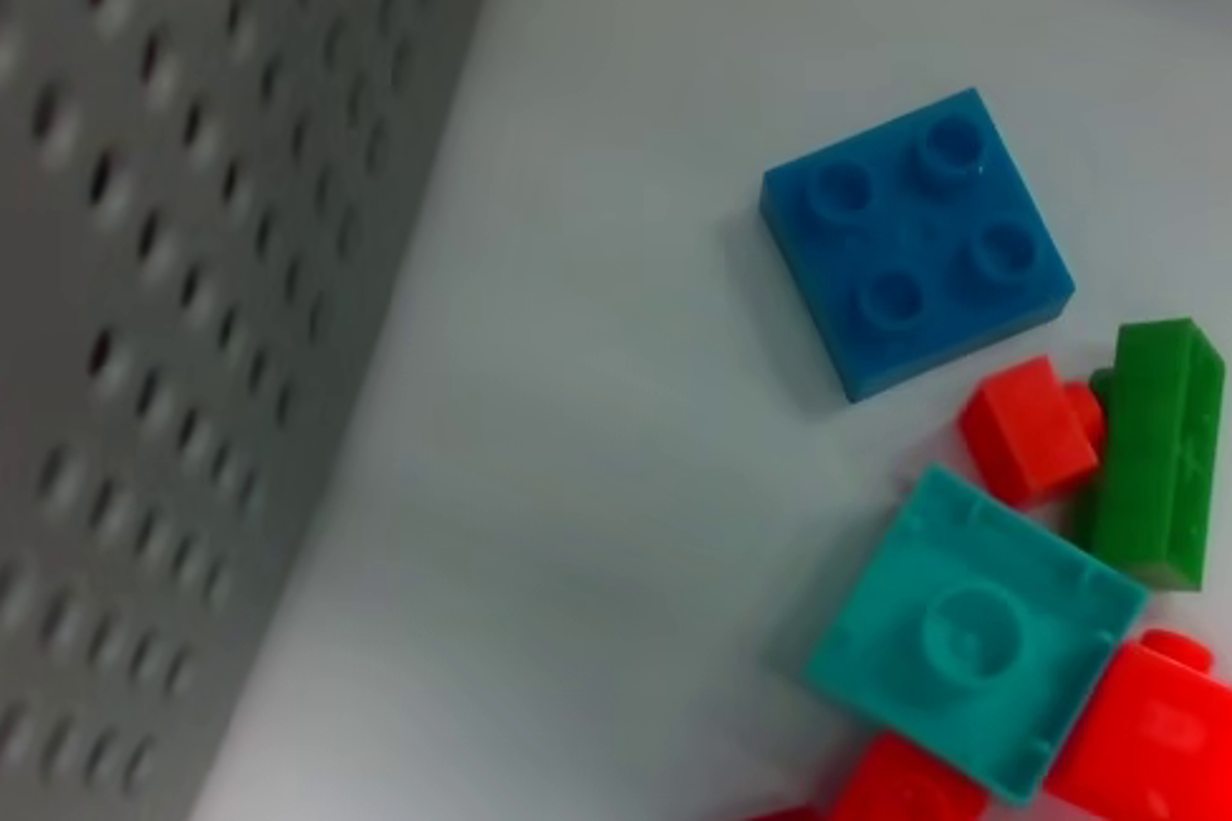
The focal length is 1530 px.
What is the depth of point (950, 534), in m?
0.192
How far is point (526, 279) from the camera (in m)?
0.203
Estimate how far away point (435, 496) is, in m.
0.197
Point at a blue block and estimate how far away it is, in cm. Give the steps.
Position in the image: (915, 241)
Edges: (799, 292), (1029, 194)
Size in pixels = √((1029 − 799)² + (292 − 194)²) = 250 px
Physical size ≈ 3.2 cm
Depth = focal length × physical size / size in pixels = 1530 × 3.2 / 250 = 19.6 cm
